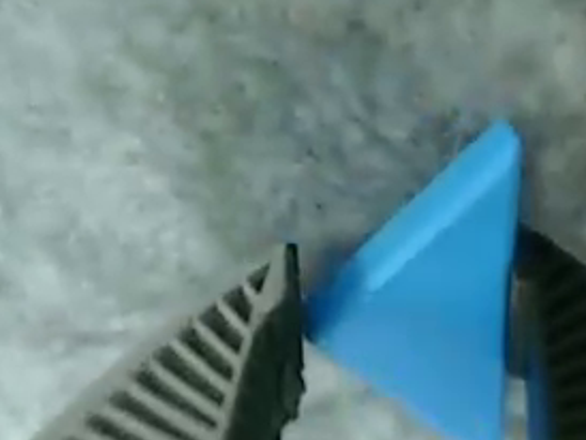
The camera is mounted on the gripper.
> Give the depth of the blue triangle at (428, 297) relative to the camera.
11.4cm
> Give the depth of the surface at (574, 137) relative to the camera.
11.0cm
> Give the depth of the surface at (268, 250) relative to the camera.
12.0cm
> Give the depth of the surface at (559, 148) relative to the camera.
11.1cm
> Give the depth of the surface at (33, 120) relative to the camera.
11.5cm
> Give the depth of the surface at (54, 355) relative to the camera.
13.0cm
